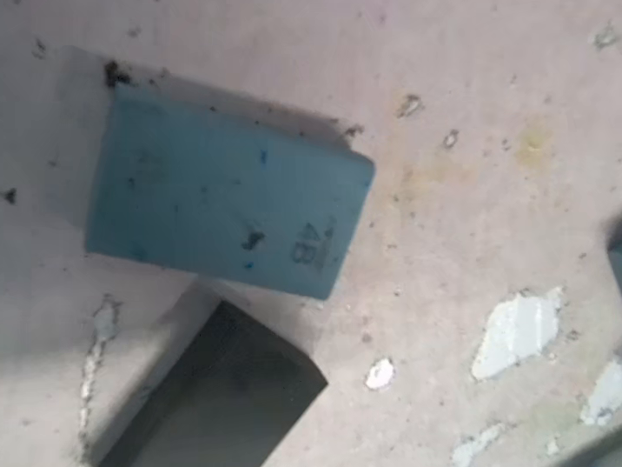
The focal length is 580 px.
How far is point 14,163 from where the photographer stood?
84mm

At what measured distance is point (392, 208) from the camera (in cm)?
11.1

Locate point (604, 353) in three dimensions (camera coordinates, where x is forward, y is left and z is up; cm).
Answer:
(14.5, -6.4, -2.6)

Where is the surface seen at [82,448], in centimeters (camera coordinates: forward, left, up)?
(10.5, 4.4, -3.9)

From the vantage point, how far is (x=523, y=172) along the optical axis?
0.119 meters

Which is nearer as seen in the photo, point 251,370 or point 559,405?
point 251,370

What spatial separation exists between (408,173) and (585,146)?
0.120 ft

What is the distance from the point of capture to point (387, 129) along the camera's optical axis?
0.105 m

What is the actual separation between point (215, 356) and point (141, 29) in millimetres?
52

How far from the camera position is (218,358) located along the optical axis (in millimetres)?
101

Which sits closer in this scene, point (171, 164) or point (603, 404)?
point (171, 164)

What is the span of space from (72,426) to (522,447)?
4.08 inches

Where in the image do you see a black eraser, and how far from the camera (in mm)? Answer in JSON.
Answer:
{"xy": [204, 423], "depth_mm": 104}

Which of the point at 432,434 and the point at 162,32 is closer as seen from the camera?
the point at 162,32

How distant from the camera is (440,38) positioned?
0.103 m

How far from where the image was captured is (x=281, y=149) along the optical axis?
9.1 cm

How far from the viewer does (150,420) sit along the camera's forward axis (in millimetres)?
102
